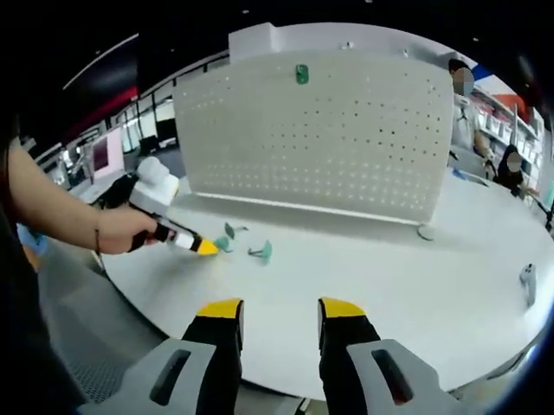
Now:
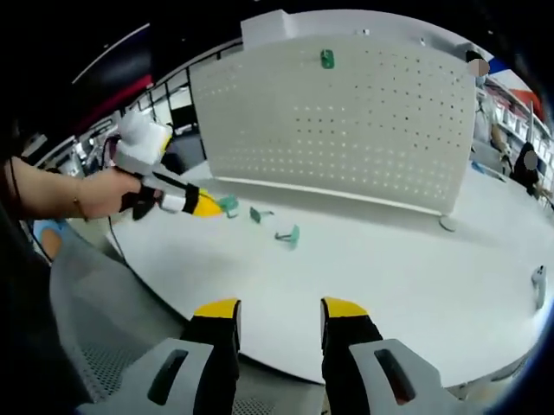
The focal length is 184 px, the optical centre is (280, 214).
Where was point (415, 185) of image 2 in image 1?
[392, 196]
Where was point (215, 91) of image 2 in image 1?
[195, 106]
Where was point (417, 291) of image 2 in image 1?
[394, 302]
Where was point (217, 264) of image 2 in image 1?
[193, 279]
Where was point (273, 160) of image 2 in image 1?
[249, 176]
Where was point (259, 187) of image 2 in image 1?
[236, 202]
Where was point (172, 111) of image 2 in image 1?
[157, 123]
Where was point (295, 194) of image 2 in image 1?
[271, 210]
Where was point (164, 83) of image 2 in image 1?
[151, 94]
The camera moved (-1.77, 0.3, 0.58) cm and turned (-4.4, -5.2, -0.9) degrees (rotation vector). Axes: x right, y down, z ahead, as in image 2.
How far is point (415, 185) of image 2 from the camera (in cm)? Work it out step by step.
In image 1: (392, 196)
Lens distortion: too large to triangulate
Depth ≈ 32.2 cm
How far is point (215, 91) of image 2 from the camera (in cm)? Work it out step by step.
In image 1: (195, 106)
Lens distortion: too large to triangulate
Depth ≈ 39.1 cm
